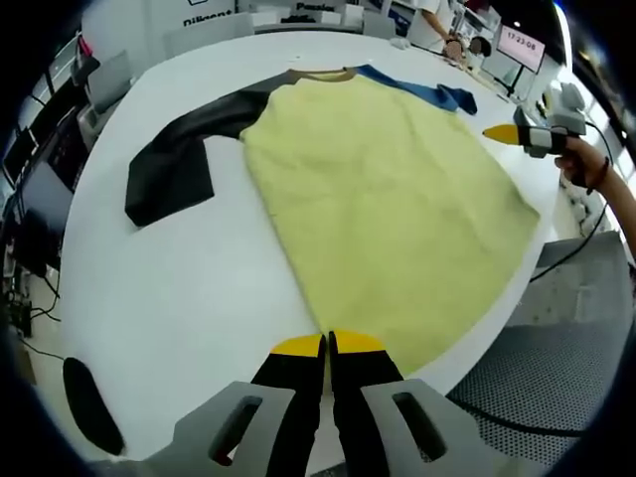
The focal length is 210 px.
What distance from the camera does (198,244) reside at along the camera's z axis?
0.139 meters

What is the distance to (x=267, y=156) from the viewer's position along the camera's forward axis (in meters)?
0.179

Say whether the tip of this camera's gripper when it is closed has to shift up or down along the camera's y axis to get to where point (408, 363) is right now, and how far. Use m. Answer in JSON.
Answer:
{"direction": "down", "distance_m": 0.035}

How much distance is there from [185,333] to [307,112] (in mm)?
245

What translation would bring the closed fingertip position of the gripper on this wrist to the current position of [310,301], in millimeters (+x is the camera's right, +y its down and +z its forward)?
(-5, -10, 7)

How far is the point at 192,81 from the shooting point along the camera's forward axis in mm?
280

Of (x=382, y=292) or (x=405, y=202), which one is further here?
(x=405, y=202)

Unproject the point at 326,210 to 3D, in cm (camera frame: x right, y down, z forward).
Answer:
(0.3, -2.2, 16.1)

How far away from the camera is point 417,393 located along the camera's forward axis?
5.1cm

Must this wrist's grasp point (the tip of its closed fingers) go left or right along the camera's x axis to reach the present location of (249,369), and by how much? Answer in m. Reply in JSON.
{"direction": "left", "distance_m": 0.043}

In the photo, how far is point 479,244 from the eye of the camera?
0.544 ft

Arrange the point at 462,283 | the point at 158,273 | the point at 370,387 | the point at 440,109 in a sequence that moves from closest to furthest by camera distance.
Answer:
1. the point at 370,387
2. the point at 158,273
3. the point at 462,283
4. the point at 440,109

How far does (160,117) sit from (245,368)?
35.9 cm

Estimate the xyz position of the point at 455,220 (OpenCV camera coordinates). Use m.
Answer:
(0.128, -0.018, 0.174)

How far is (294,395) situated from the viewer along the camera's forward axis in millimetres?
57

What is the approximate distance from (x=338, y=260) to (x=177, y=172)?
0.169 m

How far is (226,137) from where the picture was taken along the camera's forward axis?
0.195 meters

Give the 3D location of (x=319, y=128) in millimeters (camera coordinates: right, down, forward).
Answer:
(-4, -116, 203)

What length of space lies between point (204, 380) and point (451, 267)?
0.668 ft

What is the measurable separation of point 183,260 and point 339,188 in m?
0.138

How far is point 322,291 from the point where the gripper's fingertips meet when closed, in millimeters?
19

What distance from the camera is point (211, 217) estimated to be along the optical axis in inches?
5.94

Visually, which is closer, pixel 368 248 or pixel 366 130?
pixel 368 248

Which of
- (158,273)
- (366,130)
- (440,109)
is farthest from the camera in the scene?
(440,109)

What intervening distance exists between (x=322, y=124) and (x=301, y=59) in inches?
12.56

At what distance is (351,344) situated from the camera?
0.310 feet

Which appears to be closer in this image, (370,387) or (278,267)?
(370,387)
